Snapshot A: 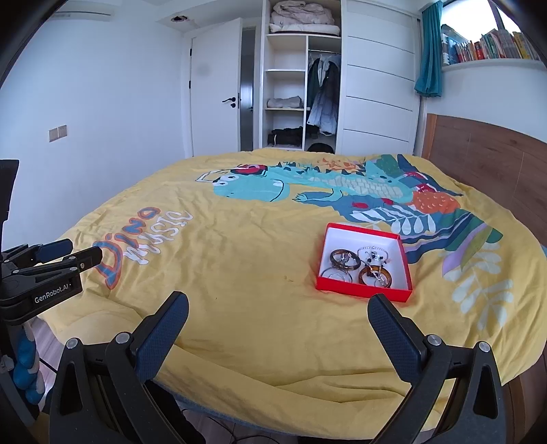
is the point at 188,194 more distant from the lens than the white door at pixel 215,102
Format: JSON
{"result": false}

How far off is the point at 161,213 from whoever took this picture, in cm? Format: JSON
{"result_cm": 64.5}

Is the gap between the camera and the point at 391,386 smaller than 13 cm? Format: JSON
{"result": false}

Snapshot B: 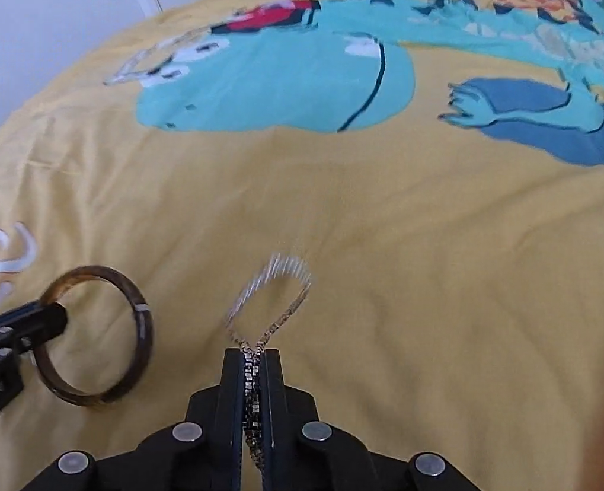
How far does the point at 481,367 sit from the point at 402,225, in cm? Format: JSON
{"result_cm": 9.0}

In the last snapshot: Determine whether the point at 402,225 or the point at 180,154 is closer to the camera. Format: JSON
{"result": "point at 402,225"}

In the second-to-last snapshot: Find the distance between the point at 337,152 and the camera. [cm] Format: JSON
{"result_cm": 167.5}

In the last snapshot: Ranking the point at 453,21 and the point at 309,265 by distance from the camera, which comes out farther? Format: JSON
{"result": "point at 453,21"}

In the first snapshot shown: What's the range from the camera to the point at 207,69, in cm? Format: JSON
{"result_cm": 173.0}

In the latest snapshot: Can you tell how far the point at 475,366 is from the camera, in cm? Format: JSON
{"result_cm": 14.7}

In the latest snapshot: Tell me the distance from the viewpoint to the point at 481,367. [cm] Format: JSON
{"result_cm": 14.6}

